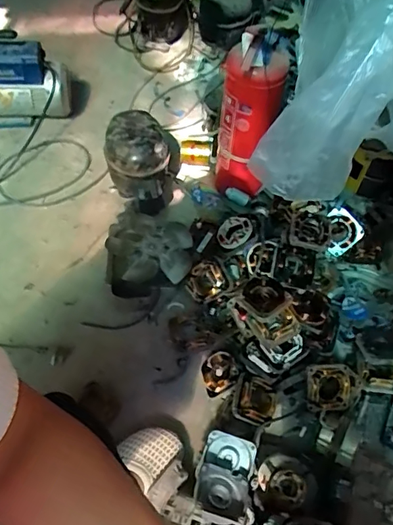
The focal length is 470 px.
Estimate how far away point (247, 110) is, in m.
1.01
